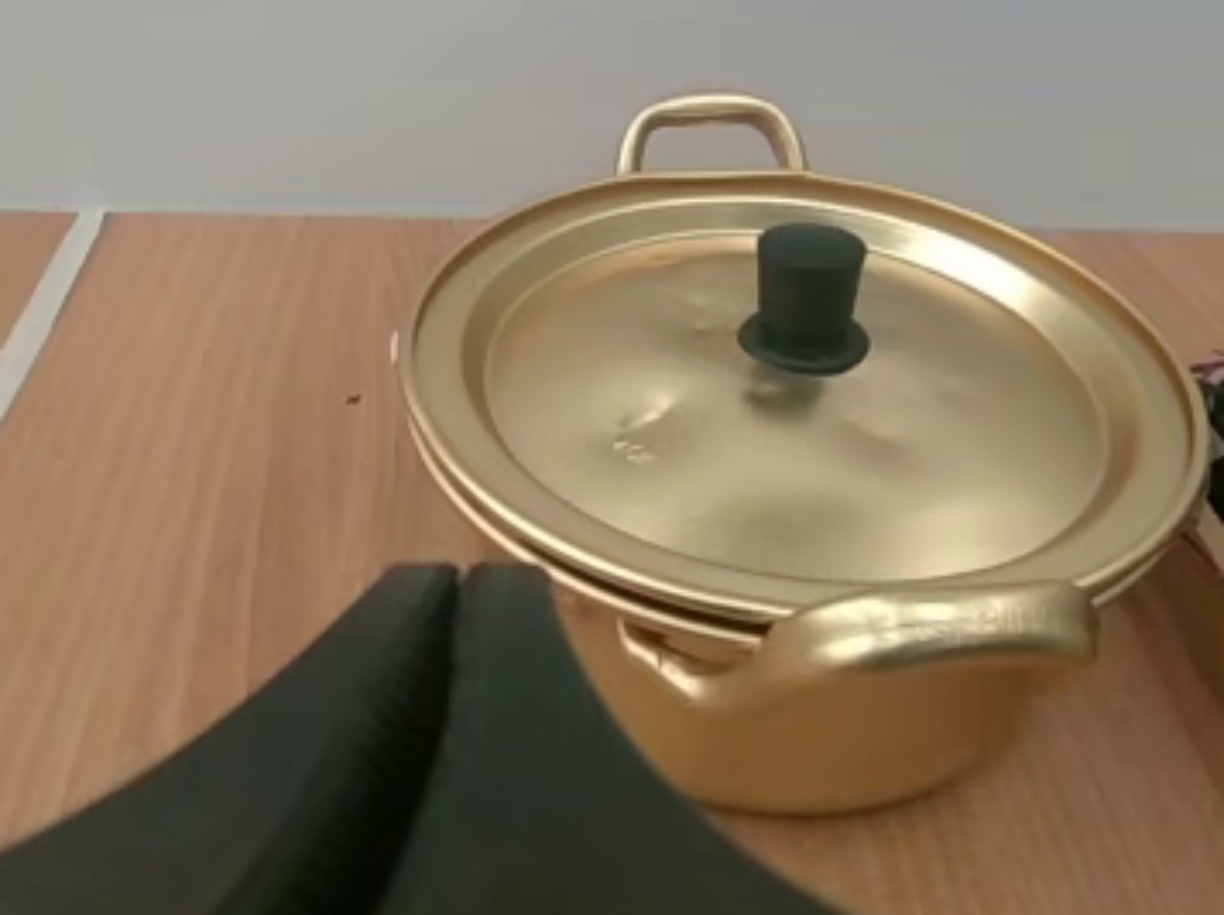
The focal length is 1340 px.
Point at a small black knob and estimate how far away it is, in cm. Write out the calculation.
Location: (804, 330)
Edge pixels: (797, 373), (827, 228)
Apparent size = sqrt((827 - 797)^2 + (373 - 228)^2) = 148 px
Actual size ≈ 3.1 cm
Depth = focal length * actual size / apparent size = 1340 * 3.1 / 148 = 28.1 cm
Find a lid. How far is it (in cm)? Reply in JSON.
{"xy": [742, 395], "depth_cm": 26.9}
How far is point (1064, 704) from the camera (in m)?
0.302
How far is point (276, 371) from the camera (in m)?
0.402
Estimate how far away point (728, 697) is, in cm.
21.8
